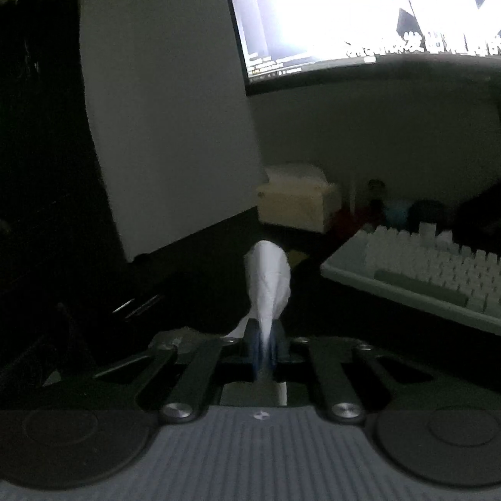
**I'm curious how wide the beige box located at x=303, y=205 is. (Unit: mm) A rough figure will do. Format: JSON**
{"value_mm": 82}

**Before I go further, how long is the beige box located at x=303, y=205? (Unit: mm) A rough figure will do. Format: JSON**
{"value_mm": 156}

**How far does the beige box located at x=303, y=205 lie from the point of view of this shot? (Unit: mm) A rough figure will do. Format: JSON**
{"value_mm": 492}

**how far between the beige box located at x=303, y=205 and the white keyboard located at x=479, y=289
(Unit: mm) A rough figure will do. Format: JSON**
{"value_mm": 319}

